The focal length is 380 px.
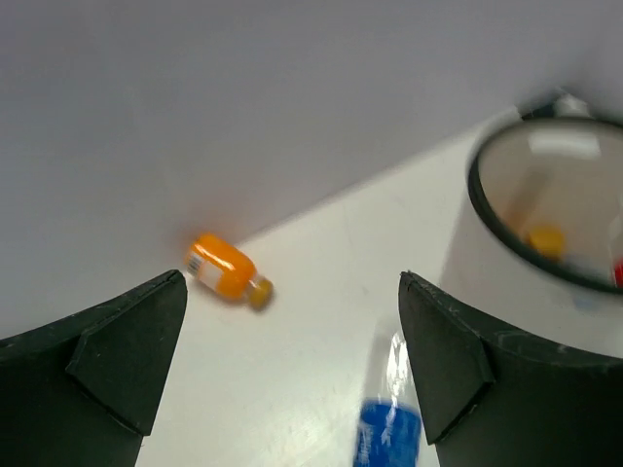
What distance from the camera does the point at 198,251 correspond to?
49.8 cm

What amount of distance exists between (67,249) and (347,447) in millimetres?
388

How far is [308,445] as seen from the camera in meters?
0.422

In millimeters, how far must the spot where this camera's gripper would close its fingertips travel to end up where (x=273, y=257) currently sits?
423

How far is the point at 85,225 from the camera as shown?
430 millimetres

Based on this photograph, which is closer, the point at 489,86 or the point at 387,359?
the point at 387,359

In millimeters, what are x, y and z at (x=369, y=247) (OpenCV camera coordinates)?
(97, 15, 570)

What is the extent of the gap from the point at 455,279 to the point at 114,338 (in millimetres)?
354

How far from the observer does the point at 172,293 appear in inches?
5.33

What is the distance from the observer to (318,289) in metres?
0.534

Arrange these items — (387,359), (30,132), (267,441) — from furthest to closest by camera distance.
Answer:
1. (387,359)
2. (267,441)
3. (30,132)

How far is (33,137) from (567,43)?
837 millimetres

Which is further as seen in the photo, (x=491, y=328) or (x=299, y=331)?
(x=299, y=331)

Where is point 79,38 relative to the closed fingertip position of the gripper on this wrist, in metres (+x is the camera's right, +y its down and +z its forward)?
(-0.178, -0.179, 0.158)

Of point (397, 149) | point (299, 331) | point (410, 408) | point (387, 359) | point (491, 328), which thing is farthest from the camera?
point (397, 149)

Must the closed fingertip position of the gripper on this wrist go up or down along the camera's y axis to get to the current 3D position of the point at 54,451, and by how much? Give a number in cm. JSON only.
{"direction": "down", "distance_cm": 2.7}

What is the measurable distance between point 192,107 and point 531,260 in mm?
343

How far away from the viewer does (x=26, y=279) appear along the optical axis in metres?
0.439

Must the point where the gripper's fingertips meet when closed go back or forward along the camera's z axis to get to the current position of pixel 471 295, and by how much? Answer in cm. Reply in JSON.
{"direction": "forward", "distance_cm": 21.7}

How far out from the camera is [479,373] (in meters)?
0.078

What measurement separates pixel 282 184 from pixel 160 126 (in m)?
0.200

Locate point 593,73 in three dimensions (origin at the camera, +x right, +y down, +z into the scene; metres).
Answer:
(0.574, -0.325, 0.751)

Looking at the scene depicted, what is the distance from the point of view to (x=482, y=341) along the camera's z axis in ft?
0.262

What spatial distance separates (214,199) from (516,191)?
0.358 m

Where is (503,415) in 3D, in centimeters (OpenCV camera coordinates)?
(3.6, 3.3, 6.9)

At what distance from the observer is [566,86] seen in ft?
2.583

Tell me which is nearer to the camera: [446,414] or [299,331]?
[446,414]
